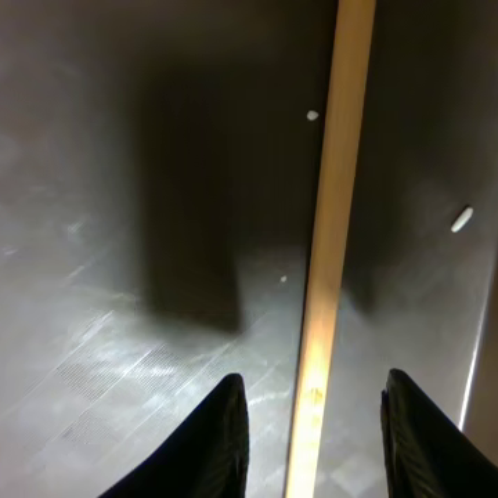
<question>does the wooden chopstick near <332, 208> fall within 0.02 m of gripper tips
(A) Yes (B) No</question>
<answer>(B)</answer>
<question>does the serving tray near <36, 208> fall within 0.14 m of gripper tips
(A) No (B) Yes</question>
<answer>(B)</answer>
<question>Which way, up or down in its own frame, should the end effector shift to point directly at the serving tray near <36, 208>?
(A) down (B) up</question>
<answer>(B)</answer>
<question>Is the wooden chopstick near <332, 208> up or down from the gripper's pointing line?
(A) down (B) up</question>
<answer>(B)</answer>
